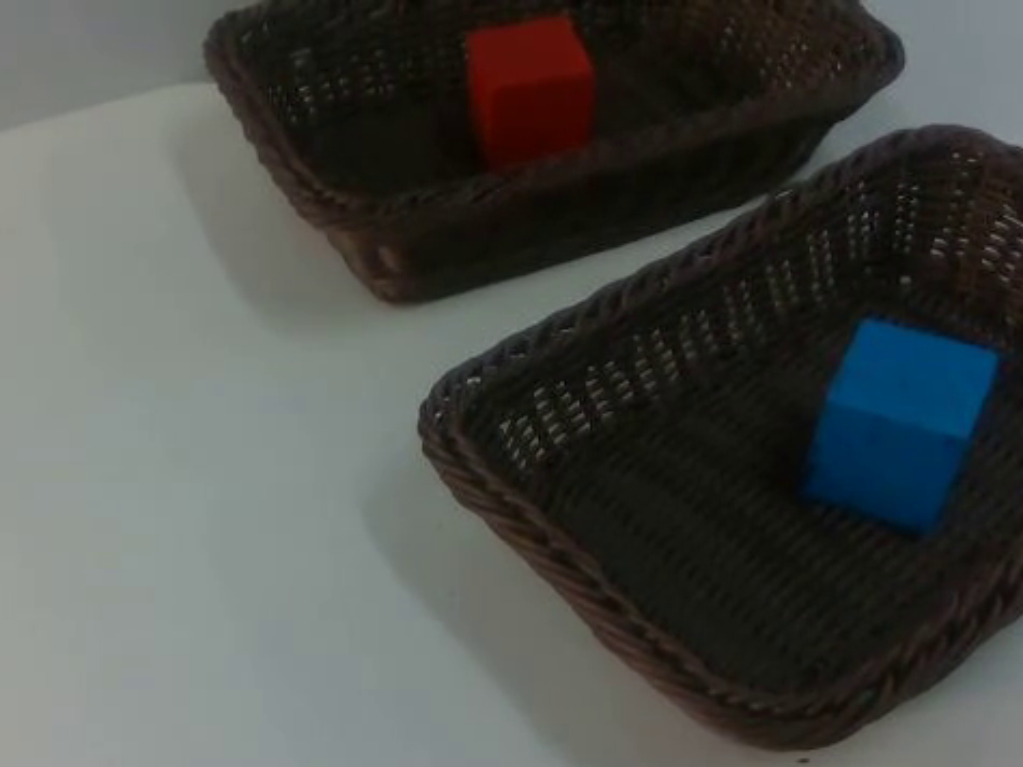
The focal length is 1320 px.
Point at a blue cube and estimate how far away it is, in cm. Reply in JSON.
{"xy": [899, 425], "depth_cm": 45.9}
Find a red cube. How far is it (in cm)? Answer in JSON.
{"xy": [528, 89], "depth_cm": 60.1}
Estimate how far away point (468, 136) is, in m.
0.666
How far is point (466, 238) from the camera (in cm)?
57.4
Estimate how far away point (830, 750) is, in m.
0.448
